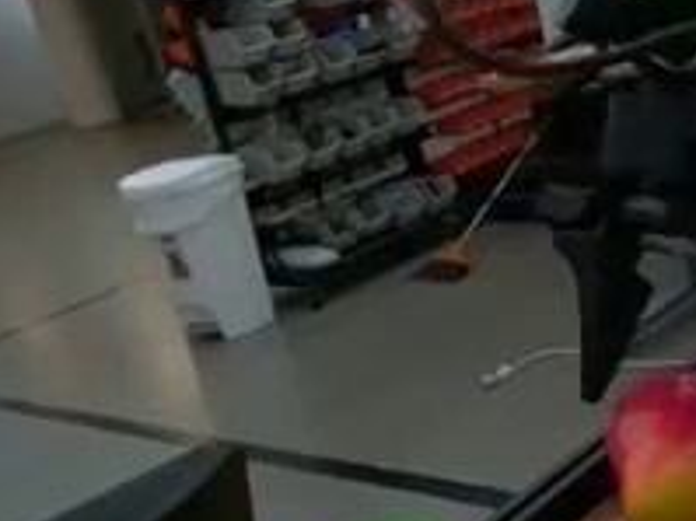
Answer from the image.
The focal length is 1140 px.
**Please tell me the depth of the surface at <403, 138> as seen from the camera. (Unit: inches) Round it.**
The depth is 179 inches.

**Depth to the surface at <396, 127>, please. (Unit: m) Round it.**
Looks like 4.50 meters.

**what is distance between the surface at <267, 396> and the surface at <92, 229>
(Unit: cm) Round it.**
They're about 236 centimeters apart.

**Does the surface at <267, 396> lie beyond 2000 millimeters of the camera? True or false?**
True.

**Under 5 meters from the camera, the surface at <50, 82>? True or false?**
False.

